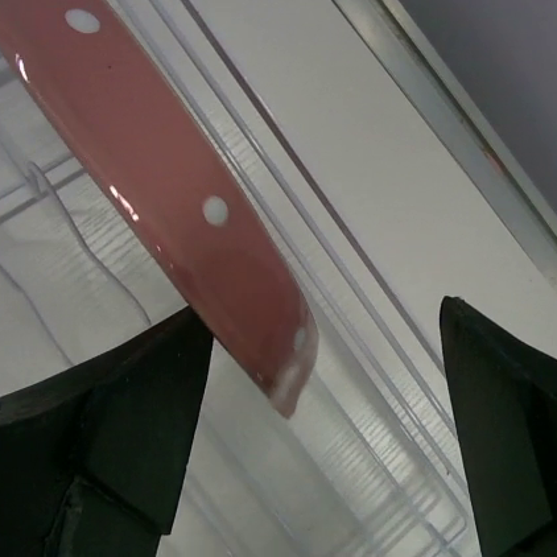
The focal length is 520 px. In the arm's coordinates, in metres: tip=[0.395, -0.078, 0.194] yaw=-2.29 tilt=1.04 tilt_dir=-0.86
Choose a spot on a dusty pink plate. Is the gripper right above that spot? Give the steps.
Dusty pink plate: pixel (111, 104)
Where the gripper would land: (269, 318)
Error right in the picture ≈ -0.053 m
Error up in the picture ≈ 0.041 m
Picture right, in the arm's axes = (cos(yaw), sin(yaw)) = (cos(-2.29), sin(-2.29)) = (-0.659, -0.752)
Picture up, in the arm's axes = (-sin(yaw), cos(yaw)) = (0.752, -0.659)
Move = error right * picture right + error up * picture up = -0.053 * (-0.659, -0.752) + 0.041 * (0.752, -0.659) = (0.066, 0.013) m
Goal = tip + move = (0.395, -0.078) + (0.066, 0.013) = (0.461, -0.065) m
Distance to move = sqrt(0.066^2 + 0.013^2) = 0.067 m
Lined up (within 0.02 m)? 0.067 >= 0.02, so no
